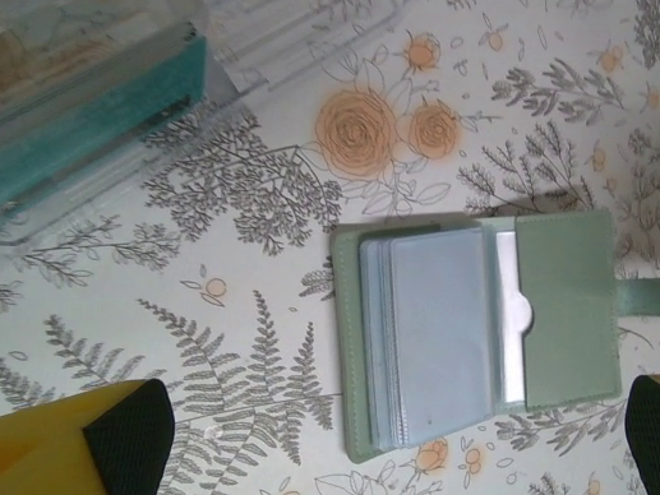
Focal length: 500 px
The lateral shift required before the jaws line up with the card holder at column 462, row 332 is 3 cm right.
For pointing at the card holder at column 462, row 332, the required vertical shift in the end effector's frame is down.
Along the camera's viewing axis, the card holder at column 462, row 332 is 24 cm out.
